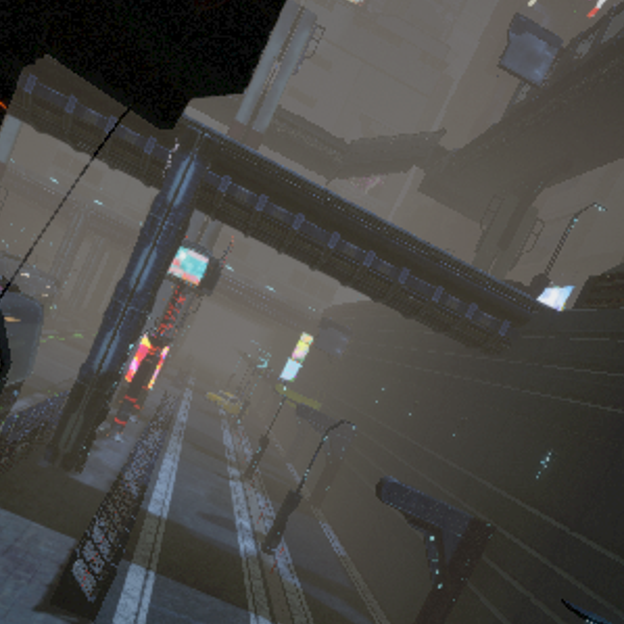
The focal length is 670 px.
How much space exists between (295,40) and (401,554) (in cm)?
3470

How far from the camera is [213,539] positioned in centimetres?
2198

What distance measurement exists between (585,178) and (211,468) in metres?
47.8

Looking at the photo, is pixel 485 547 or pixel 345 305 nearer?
pixel 485 547

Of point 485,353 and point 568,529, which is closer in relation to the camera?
point 568,529

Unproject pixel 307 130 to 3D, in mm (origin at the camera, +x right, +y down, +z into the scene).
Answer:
(-488, -11524, 47784)

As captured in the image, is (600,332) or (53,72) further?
(53,72)

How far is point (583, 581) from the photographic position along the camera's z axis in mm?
15003

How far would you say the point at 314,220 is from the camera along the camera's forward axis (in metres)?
23.5

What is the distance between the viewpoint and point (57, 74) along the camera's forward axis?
2185 centimetres

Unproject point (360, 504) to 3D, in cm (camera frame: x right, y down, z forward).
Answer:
(230, 934, 3131)

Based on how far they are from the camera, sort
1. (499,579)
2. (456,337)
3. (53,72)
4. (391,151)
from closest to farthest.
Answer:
(499,579)
(53,72)
(456,337)
(391,151)

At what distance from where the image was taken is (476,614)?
1758cm

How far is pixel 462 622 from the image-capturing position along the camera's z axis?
18.4m

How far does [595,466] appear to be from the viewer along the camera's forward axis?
55.5ft

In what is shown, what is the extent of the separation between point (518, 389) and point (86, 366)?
14.4 metres

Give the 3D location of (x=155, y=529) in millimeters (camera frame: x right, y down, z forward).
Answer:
(-5025, 6968, 20198)

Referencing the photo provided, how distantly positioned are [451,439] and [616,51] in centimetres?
1776

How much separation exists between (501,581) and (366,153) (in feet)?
120

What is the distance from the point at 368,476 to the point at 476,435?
354 inches

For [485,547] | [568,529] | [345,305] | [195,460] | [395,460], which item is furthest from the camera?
[345,305]

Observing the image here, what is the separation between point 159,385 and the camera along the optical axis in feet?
190

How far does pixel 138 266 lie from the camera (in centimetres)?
2226
